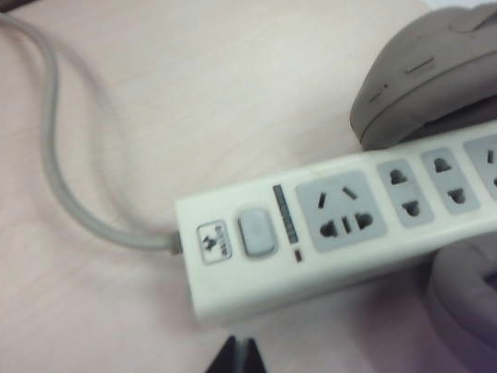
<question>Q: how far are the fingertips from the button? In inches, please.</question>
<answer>Roughly 3.4 inches.</answer>
